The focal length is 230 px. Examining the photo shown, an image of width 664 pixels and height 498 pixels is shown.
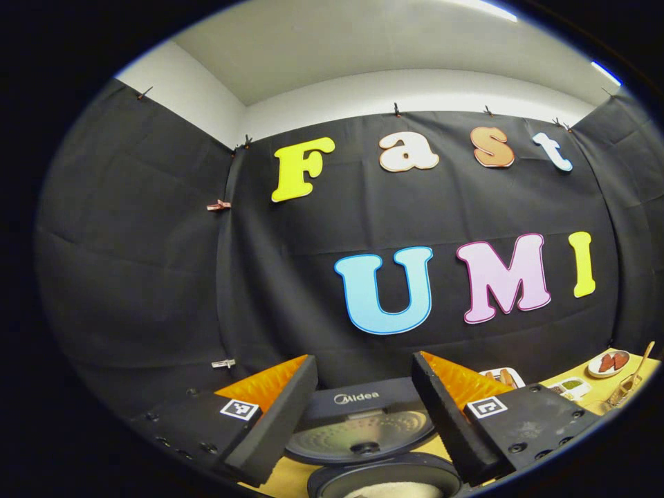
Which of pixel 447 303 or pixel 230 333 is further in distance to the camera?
pixel 230 333

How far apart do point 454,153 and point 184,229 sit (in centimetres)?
113.0

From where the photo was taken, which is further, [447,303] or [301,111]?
[301,111]

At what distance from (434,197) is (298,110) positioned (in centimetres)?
101.6

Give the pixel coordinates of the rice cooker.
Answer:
[363, 429]

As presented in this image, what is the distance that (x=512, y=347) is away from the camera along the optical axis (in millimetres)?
481

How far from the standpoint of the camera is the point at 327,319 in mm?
731

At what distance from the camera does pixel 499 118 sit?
634 mm

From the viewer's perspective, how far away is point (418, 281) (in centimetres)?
66.4

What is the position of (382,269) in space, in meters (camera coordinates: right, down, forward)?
(0.168, 0.077, 0.719)

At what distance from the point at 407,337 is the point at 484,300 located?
0.290 m

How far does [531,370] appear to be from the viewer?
0.412 metres

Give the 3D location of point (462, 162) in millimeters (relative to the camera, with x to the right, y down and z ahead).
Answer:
(496, -396, 695)

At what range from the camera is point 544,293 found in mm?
480

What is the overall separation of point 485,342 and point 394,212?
2.000ft

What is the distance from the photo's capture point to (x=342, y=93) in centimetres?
99.7

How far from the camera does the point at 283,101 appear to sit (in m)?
1.193
